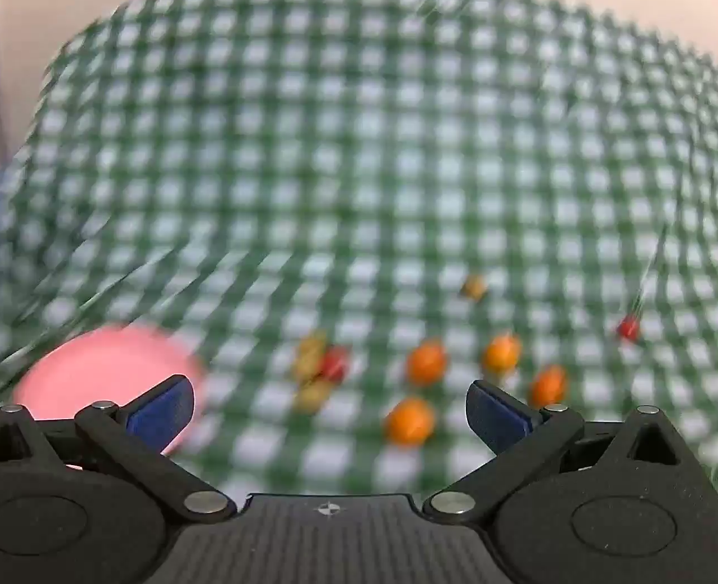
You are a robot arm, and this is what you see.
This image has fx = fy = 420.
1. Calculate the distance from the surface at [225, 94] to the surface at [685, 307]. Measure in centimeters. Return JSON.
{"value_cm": 73.1}
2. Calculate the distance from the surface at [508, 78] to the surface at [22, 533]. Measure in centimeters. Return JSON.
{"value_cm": 70.3}
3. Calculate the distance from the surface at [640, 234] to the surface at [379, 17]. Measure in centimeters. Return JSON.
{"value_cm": 50.7}
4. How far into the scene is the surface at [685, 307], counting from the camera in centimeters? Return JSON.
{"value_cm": 44.0}
